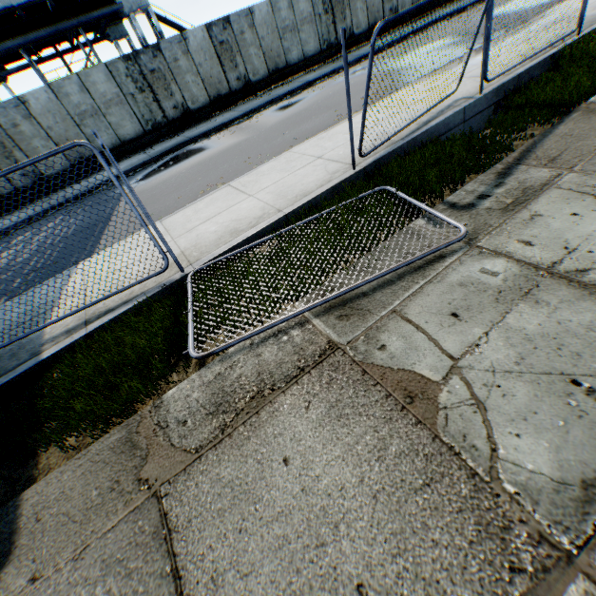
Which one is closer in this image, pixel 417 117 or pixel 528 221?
pixel 528 221

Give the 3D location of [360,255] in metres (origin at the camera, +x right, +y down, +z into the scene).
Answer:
(0.86, -0.59, 4.17)

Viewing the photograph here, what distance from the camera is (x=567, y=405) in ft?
6.94

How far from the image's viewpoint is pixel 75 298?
5.55 metres

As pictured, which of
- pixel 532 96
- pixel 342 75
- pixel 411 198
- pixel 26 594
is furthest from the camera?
pixel 342 75

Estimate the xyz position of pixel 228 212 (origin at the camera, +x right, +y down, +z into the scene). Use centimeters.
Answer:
(-144, -177, 629)

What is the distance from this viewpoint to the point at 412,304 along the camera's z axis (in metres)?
3.15

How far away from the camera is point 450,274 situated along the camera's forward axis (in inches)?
129

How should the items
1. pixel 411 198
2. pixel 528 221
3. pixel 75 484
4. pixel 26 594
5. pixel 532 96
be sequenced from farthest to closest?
pixel 532 96 > pixel 411 198 > pixel 528 221 > pixel 75 484 > pixel 26 594

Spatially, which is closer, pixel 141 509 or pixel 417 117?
pixel 141 509

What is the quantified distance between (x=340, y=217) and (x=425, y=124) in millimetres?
3687

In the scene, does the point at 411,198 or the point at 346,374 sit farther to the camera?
the point at 411,198

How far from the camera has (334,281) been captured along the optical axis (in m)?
3.77

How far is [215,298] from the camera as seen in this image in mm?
4209

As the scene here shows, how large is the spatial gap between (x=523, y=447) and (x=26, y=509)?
4159 mm

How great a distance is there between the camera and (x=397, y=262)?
3667 mm

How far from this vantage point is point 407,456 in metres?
2.19

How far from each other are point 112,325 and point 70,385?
1013mm

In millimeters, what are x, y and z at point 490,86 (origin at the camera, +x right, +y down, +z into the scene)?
(4483, -4928, 7004)

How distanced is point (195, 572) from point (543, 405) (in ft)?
8.77

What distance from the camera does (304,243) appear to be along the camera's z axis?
4661 millimetres

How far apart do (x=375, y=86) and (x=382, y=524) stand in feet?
42.8

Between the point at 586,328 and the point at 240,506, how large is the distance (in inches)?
120
